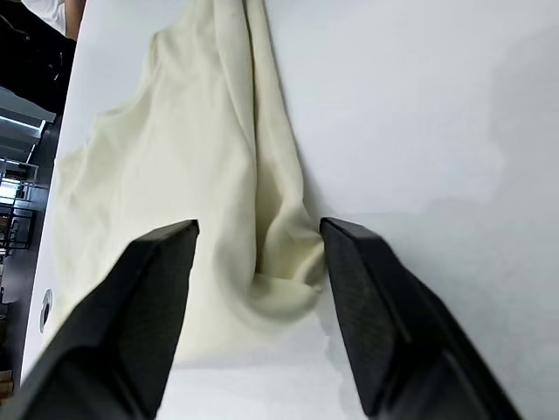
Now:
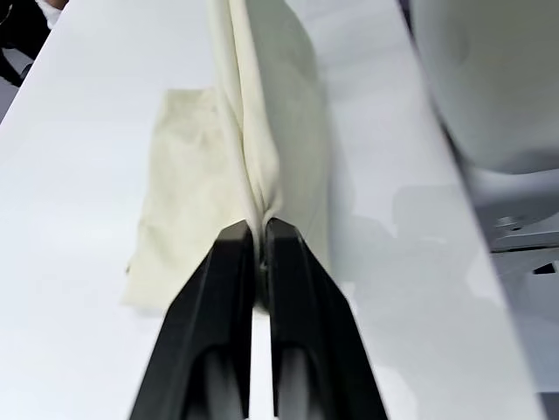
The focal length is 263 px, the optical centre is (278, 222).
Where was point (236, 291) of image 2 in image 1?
on the gripper
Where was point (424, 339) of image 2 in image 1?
out of view
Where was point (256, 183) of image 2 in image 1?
moved
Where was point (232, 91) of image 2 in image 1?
moved
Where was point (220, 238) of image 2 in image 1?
on the gripper
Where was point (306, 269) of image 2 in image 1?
on the gripper
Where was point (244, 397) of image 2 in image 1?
on the gripper
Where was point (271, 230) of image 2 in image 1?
on the gripper
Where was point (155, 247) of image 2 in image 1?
hidden
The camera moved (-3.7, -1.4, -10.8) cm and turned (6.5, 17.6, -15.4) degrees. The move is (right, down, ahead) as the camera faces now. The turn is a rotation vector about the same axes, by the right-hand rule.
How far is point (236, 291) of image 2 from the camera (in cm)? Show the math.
Same point in image 1: it moves with the camera, so can't triangulate
Depth ≈ 6.3 cm
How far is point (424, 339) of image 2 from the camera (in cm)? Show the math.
Same point in image 1: out of view, so can't triangulate
Depth ≈ 16.1 cm
